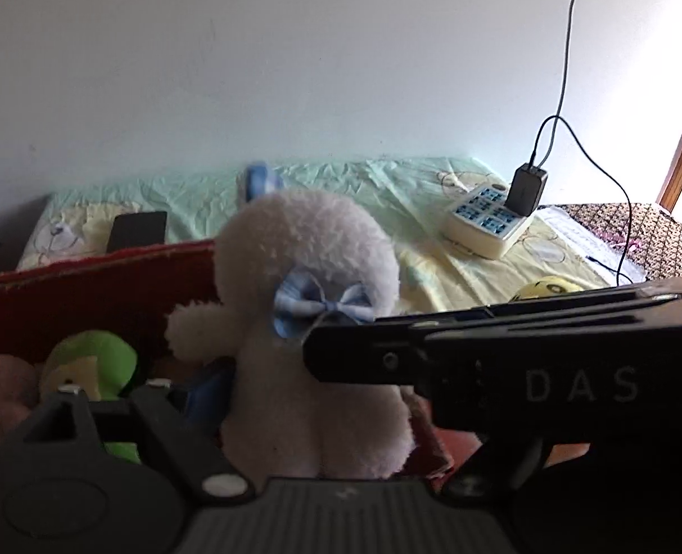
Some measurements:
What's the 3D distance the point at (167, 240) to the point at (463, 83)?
About 0.549 m apart.
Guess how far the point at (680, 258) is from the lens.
Roughly 0.834 m from the viewpoint.
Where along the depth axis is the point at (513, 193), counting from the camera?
Depth: 0.534 m.
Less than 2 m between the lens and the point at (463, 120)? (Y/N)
Y
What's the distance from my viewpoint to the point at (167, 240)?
It's about 0.464 m away.
